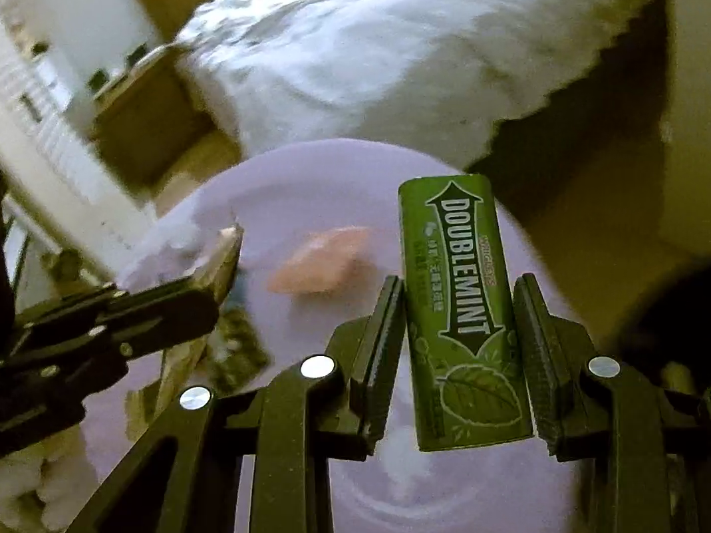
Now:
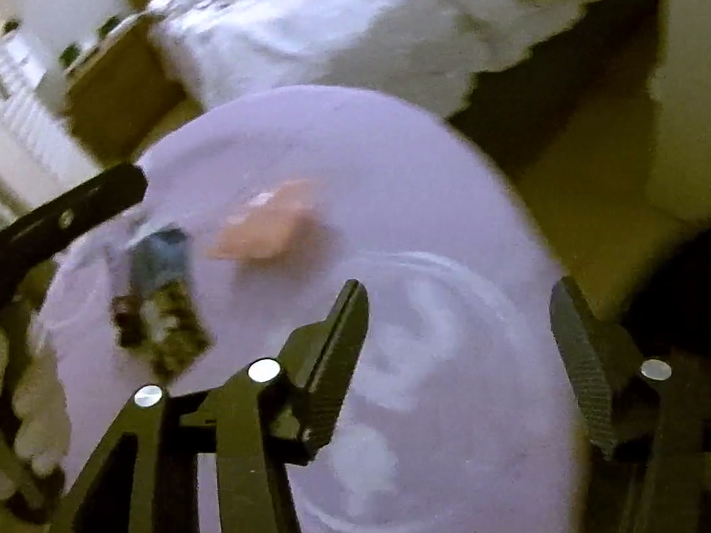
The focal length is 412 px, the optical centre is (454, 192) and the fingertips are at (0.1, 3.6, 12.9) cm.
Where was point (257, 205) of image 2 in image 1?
[310, 247]
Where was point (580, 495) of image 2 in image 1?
[575, 478]
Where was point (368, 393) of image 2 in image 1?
[409, 398]
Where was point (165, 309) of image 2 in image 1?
[227, 333]
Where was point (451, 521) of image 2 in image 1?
[475, 498]
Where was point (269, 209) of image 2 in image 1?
[321, 250]
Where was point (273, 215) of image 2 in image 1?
[325, 255]
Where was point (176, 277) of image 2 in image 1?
[236, 307]
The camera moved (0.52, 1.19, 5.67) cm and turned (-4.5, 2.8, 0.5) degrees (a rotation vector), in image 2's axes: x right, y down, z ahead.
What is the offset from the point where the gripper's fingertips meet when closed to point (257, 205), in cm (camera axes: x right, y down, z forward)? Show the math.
In image 1: (310, 247)
Lens distortion: too large to triangulate
Depth: about 25.7 cm
Right of the camera: about -13.4 cm
Down from the camera: about 0.9 cm
From the fingertips = (right, down, depth) - fingertips = (-13.4, 0.9, 25.7) - (0.1, 3.6, 12.9) = (-13.5, -2.7, 12.8) cm
Is that point where the fingertips would close? no
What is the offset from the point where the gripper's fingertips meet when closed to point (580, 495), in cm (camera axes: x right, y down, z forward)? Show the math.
In image 1: (575, 478)
Lens distortion: noticeable, but triangulation still works here
Corrected for the turn = (575, 478) rotated by (4.5, -2.8, -0.5) degrees = (550, 428)
Parallax in y = 428 - 495 = -67 px
Pixels from centre = 428 - 192 = 236 px
Depth = (focal length * move down - pixels from centre * move ahead) / parallax = (412 * 1.19 - 236 * 5.67) / (-67) = (490.28 - 1338.12) / (-67) = -847.84 / (-67) = 12.7 cm
Right of the camera: about 5.1 cm
Down from the camera: about 12.2 cm
From the fingertips = (right, down, depth) - fingertips = (5.1, 12.2, 12.7) - (0.1, 3.6, 12.9) = (5.0, 8.6, -0.2) cm
Is that point where the fingertips would close? no
